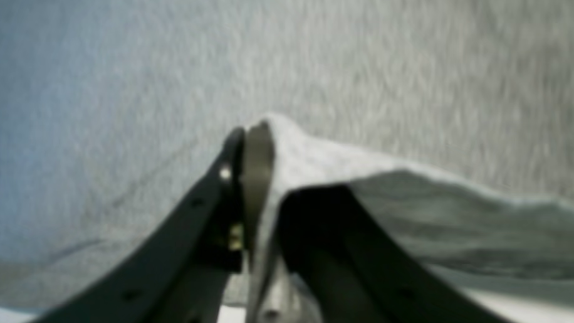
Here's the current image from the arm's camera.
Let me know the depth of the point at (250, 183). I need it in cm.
Its depth is about 9 cm.

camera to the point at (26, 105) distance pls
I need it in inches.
It's 14 in away.

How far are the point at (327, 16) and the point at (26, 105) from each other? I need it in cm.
Best guess: 32 cm.

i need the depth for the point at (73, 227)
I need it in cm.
Depth: 27 cm.

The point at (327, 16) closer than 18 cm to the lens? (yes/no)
No

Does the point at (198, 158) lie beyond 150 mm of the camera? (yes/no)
Yes

